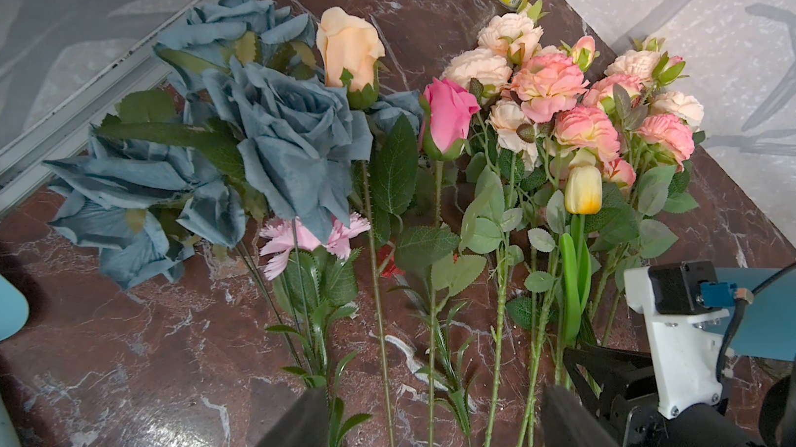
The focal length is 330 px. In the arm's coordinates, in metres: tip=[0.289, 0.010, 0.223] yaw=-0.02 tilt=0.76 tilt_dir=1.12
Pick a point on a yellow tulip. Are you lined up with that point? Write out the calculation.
Yellow tulip: pixel (582, 189)
Where the gripper would land if lowered vertically: (346, 329)
Offset right in the image ≈ 0.197 m
Offset up in the image ≈ 0.117 m
Image right, in the arm's axes = (cos(yaw), sin(yaw)) = (cos(-0.02), sin(-0.02)) = (1.000, -0.020)
Image up, in the arm's axes = (-sin(yaw), cos(yaw)) = (0.020, 1.000)
Move = offset right * image right + offset up * image up = 0.197 * (1.000, -0.020) + 0.117 * (0.020, 1.000) = (0.199, 0.113) m
Goal = tip + move = (0.289, 0.010) + (0.199, 0.113) = (0.488, 0.123) m
Length of the move = sqrt(0.199^2 + 0.113^2) = 0.229 m
Lined up (within 0.02 m)? 0.229 >= 0.02, so no
